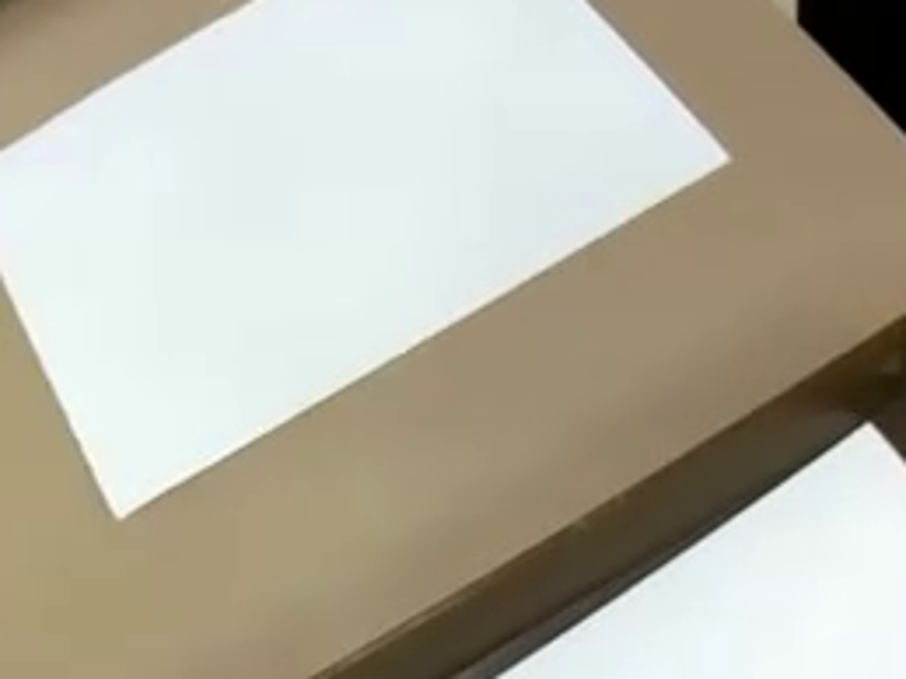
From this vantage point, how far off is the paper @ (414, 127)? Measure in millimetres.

545 millimetres.

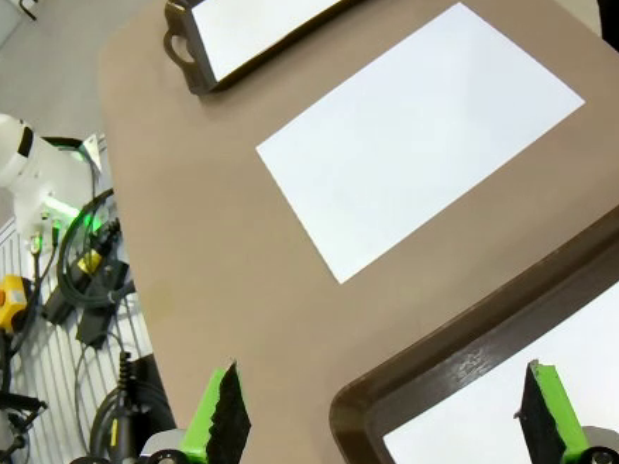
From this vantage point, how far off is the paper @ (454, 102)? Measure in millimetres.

520 millimetres.

